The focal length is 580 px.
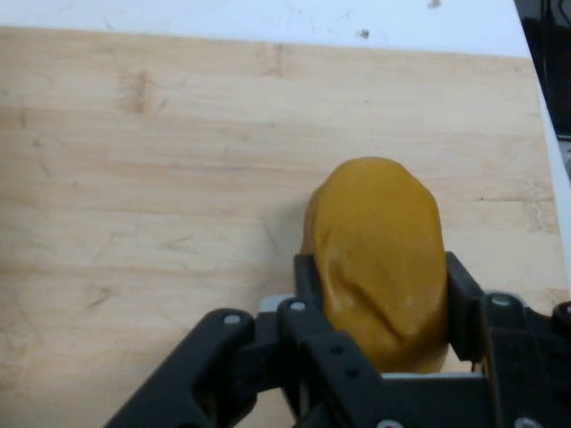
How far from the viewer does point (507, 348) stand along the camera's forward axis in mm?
118

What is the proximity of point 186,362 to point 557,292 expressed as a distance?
16.5 cm

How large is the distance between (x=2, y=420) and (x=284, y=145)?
14.5 centimetres

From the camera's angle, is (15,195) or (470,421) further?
(15,195)

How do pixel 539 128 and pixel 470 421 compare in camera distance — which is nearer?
pixel 470 421

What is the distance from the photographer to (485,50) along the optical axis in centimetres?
28.1

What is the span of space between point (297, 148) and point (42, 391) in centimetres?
13.3

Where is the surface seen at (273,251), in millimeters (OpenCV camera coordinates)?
(-5, 15, 224)

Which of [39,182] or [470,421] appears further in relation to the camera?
[39,182]

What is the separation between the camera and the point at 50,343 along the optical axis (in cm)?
20.3

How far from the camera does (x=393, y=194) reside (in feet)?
0.637

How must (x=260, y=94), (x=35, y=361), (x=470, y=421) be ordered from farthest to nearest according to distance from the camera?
(x=260, y=94)
(x=35, y=361)
(x=470, y=421)

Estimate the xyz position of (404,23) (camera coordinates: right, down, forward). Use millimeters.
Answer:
(58, -94, 286)

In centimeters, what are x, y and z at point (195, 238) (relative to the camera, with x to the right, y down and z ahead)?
(-3.5, 1.0, 22.3)

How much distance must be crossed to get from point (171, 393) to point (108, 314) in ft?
0.346

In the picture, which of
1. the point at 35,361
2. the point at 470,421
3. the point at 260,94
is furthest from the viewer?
the point at 260,94

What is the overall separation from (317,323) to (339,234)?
4.8 cm

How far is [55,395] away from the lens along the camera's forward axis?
19.6 cm

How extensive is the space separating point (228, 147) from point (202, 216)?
3.4 cm

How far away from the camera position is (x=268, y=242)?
22.5 cm

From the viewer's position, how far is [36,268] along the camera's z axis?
21.4 centimetres

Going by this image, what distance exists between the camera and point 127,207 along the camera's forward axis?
0.226 metres

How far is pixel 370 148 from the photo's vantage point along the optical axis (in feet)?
0.813
